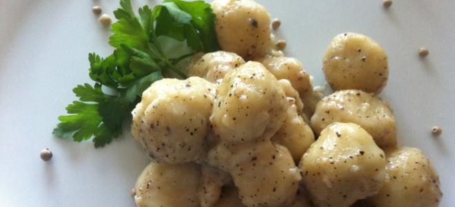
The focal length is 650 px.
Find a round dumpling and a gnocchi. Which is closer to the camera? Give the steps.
Round dumpling: at (174, 119), depth ≈ 23.4 cm
Gnocchi: at (357, 114), depth ≈ 26.2 cm
Depths: 23.4 < 26.2
Closer: round dumpling
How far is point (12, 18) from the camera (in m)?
0.302
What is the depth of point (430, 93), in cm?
29.4
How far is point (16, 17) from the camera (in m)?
0.303
